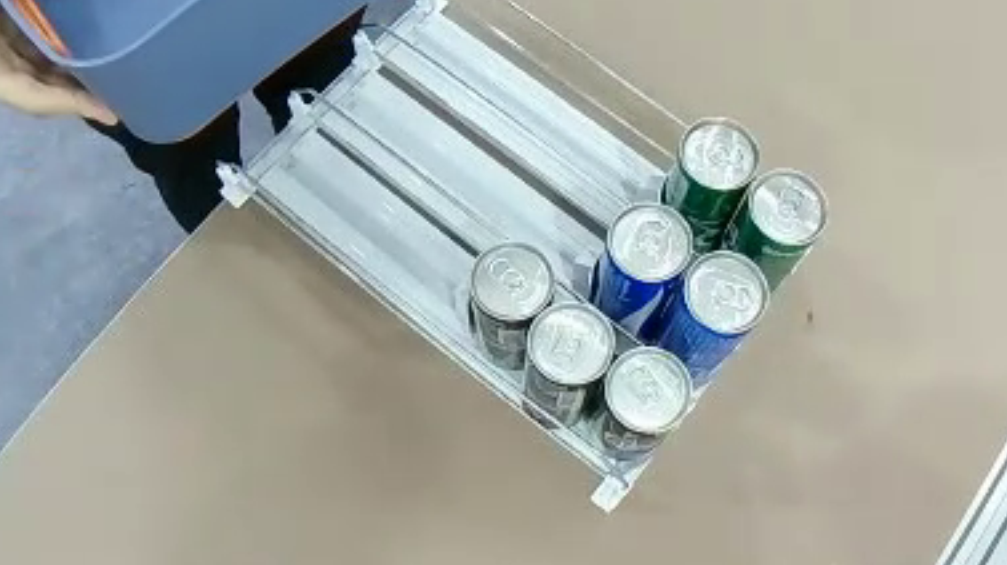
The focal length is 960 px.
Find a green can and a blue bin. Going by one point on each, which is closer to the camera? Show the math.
Green can: at (784, 214), depth ≈ 57.8 cm
Blue bin: at (163, 35), depth ≈ 42.3 cm
Compare the depths: 42.3 < 57.8
Closer to the camera: blue bin
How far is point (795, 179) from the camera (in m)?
0.586
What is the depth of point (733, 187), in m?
0.582
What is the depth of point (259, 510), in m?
0.642
